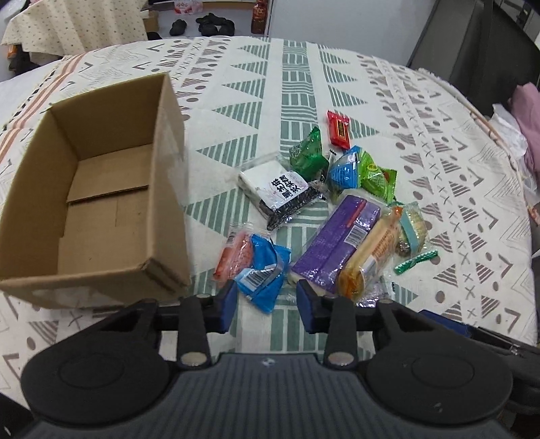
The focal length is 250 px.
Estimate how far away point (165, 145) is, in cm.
17.5
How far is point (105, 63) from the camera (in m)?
0.412
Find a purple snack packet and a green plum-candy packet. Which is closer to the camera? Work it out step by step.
Purple snack packet: at (338, 226), depth ≈ 22.8 cm
Green plum-candy packet: at (377, 180), depth ≈ 26.6 cm
Comparison: 22.8 < 26.6
Closer to the camera: purple snack packet
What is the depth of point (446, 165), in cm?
33.1
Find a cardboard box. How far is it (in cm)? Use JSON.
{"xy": [92, 217], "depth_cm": 22.4}
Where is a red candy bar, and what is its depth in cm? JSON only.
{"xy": [338, 122], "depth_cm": 31.9}
